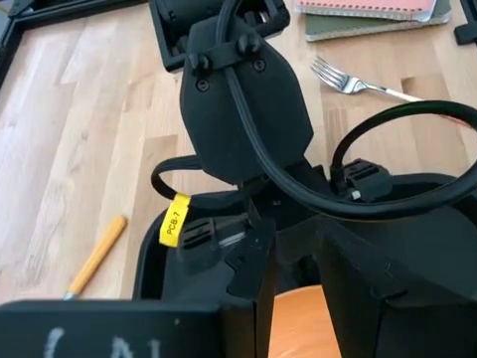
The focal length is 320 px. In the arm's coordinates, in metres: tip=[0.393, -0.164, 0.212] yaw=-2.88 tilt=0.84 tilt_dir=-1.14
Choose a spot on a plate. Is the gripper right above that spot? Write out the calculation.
Plate: pixel (297, 320)
Going straight down, the gripper lands at: (322, 308)
Gap right in the image: about -0.022 m
Gap up in the image: about -0.011 m
Image right, in the arm's axes = (cos(yaw), sin(yaw)) = (cos(-2.88), sin(-2.88)) = (-0.966, -0.259)
Image up, in the arm's axes = (-sin(yaw), cos(yaw)) = (0.259, -0.966)
Move = gap right * image right + gap up * image up = -0.022 * (-0.966, -0.259) + (-0.011) * (0.259, -0.966) = (0.018, 0.016) m
Goal = tip + move = (0.393, -0.164) + (0.018, 0.016) = (0.411, -0.148) m
Length of the move = sqrt(0.018^2 + 0.016^2) = 0.024 m
Lined up (within 0.02 m)? 0.024 >= 0.02, so no
